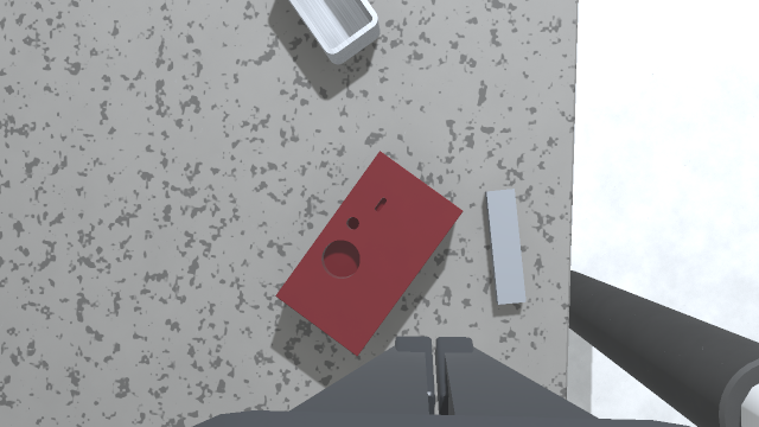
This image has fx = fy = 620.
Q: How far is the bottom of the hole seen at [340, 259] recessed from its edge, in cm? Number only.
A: 1.1
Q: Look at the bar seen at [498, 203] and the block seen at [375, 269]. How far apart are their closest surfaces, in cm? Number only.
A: 2.2
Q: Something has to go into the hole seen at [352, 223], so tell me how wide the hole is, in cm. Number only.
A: 0.9
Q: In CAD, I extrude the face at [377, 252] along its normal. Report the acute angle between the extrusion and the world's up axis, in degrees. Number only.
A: 0
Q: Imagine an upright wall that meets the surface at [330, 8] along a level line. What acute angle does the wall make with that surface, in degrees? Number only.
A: 90
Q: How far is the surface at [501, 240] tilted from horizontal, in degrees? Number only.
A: 0
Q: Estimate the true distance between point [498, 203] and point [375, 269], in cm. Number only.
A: 11.2
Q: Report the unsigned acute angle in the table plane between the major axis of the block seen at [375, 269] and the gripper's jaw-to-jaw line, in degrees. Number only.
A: 55
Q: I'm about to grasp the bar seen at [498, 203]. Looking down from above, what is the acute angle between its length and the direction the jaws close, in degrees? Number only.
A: 84
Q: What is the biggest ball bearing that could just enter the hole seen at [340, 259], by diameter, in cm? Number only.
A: 2.8
